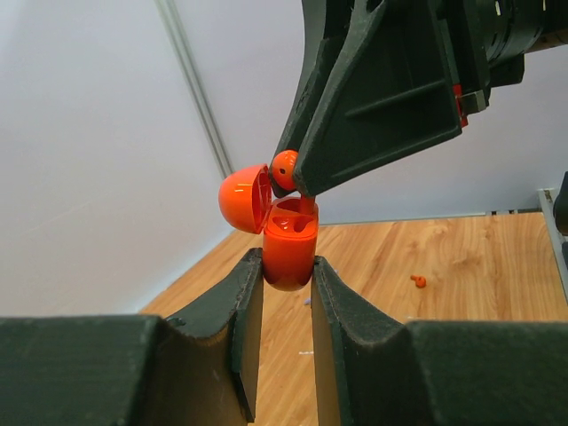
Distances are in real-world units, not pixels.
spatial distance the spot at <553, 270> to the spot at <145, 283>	744mm
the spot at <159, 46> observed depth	832mm
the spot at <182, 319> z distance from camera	75mm
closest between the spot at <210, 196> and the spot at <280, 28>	the spot at <280, 28>
